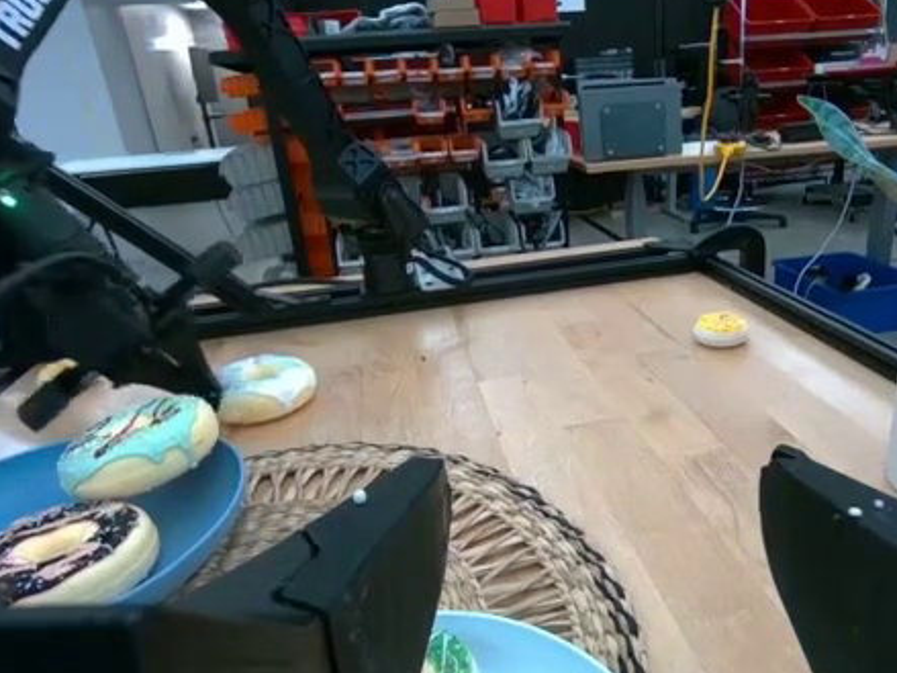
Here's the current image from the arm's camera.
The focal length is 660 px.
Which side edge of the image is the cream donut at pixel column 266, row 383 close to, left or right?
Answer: left
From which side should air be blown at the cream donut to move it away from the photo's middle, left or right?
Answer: right
